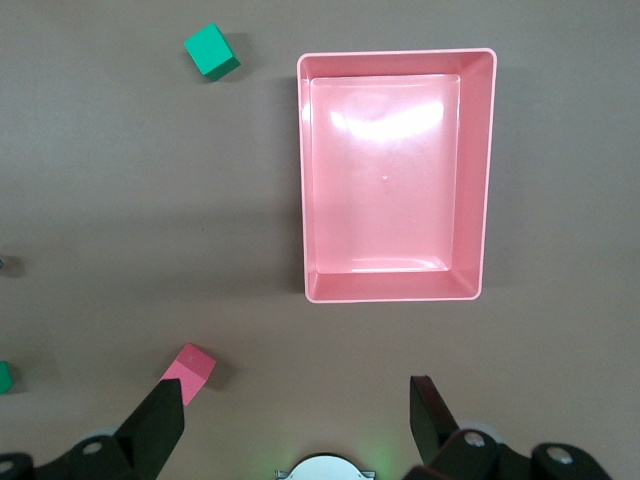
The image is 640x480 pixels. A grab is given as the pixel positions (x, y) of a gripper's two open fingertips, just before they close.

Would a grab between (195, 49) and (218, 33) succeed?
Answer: No

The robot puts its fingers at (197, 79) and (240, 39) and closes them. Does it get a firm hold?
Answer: Yes

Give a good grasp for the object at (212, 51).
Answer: [[194, 68], [237, 40]]

